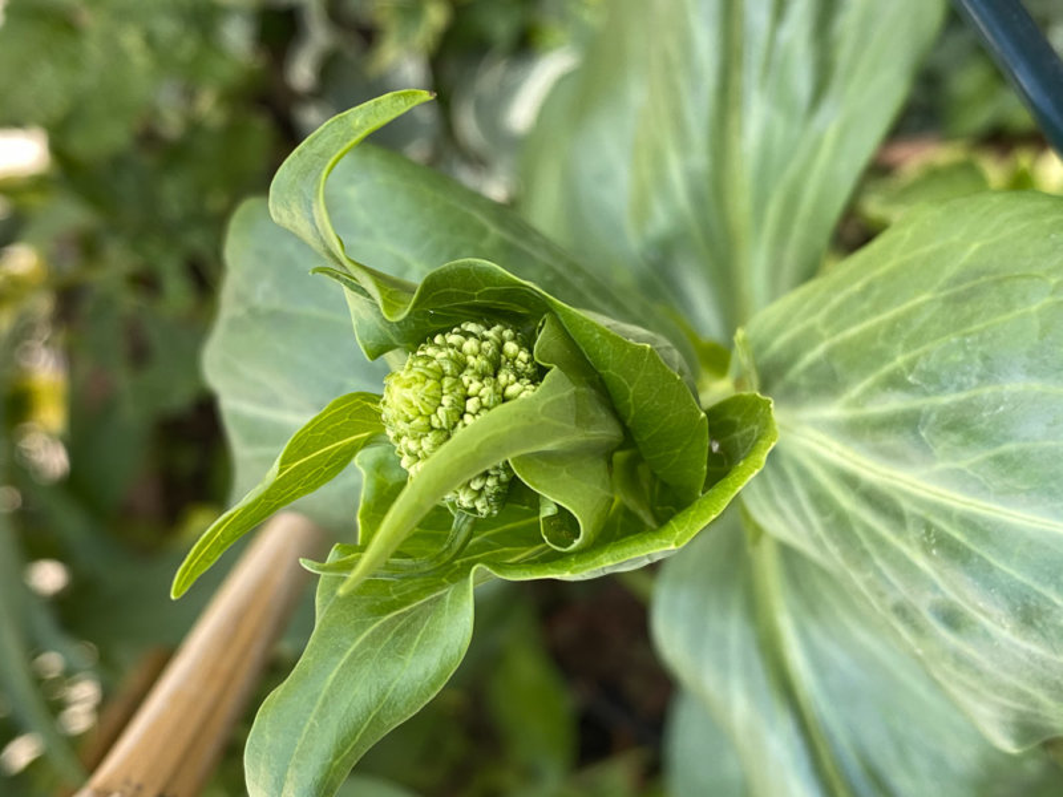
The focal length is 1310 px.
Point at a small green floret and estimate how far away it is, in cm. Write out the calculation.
Position in the image: (457, 401)
Opposite edges: (445, 498), (477, 324)
Size in pixels = sqrt((477 - 445)^2 + (498 - 324)^2) = 177 px
Actual size ≈ 2.8 cm
Depth = focal length * actual size / size in pixels = 1310 * 2.8 / 177 = 20.7 cm
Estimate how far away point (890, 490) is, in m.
0.23
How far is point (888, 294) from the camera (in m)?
0.23
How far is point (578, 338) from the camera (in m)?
0.21
